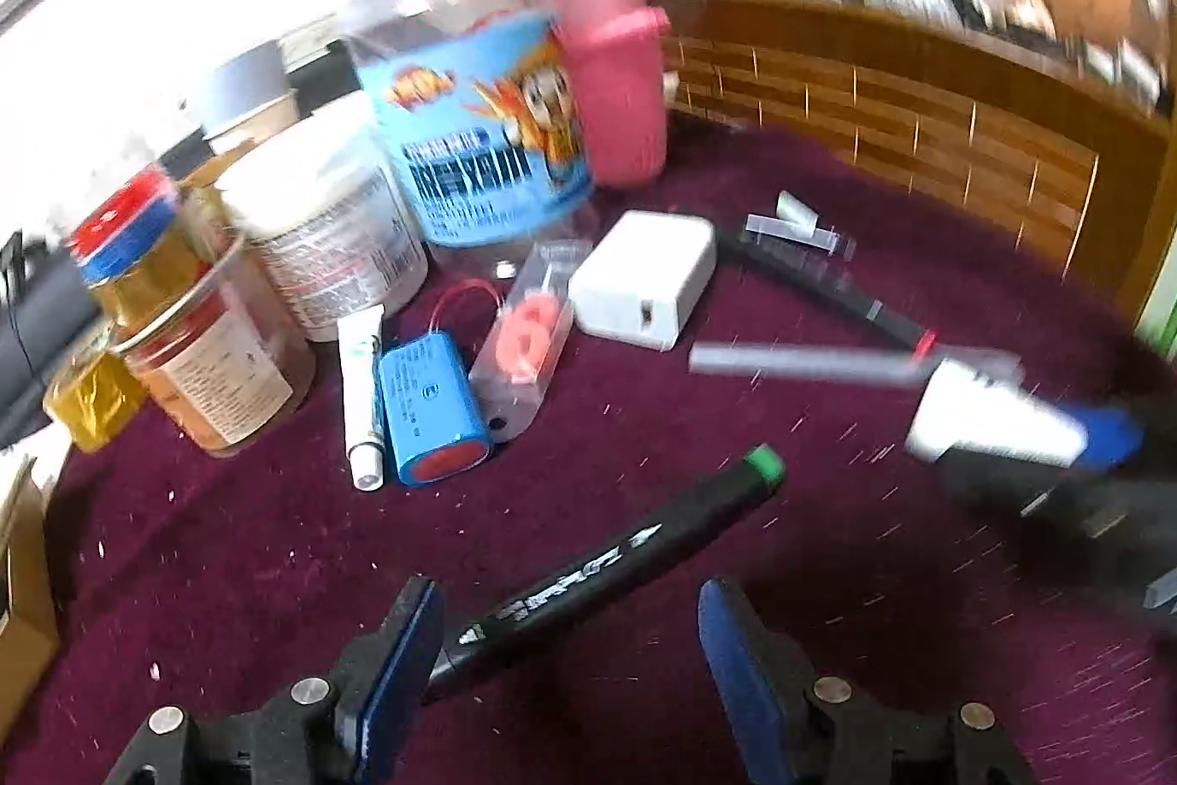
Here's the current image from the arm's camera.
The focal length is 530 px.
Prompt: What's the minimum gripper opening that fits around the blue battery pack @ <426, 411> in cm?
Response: roughly 3.5 cm

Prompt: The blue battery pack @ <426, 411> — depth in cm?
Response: roughly 19.0 cm

